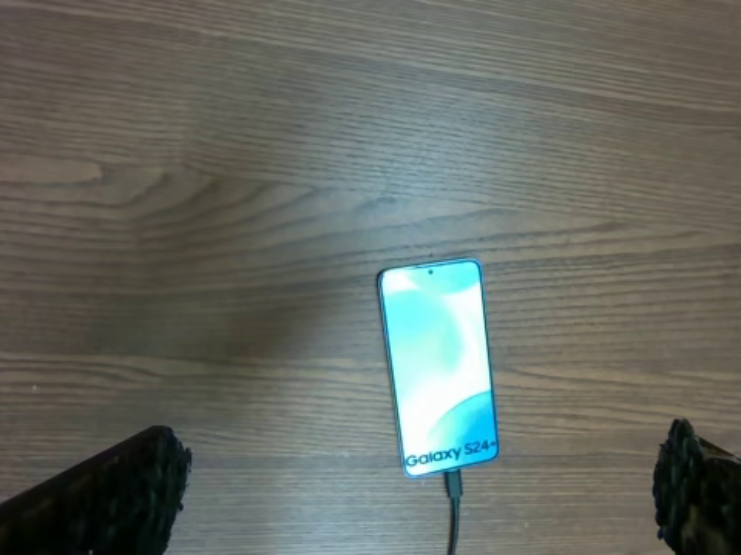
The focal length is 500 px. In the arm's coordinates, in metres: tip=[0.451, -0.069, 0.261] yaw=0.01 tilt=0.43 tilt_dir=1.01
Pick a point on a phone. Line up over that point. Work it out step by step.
Phone: pixel (431, 293)
Spot straight below the gripper: (333, 290)
Offset right in the picture ≈ 0.068 m
Offset up in the picture ≈ -0.002 m
Picture right, in the arm's axes = (cos(yaw), sin(yaw)) = (cos(0.01), sin(0.01)) = (1.000, 0.010)
Picture up, in the arm's axes = (-sin(yaw), cos(yaw)) = (-0.010, 1.000)
Move = offset right × picture right + offset up × picture up = 0.068 × (1.000, 0.010) + (-0.002) × (-0.010, 1.000) = (0.068, -0.001) m
Goal = tip + move = (0.451, -0.069) + (0.068, -0.001) = (0.519, -0.070) m
Distance to move = √(0.068² + (-0.001)²) = 0.068 m
Already lined up (within 0.02 m)? 0.068 ≥ 0.02, so no
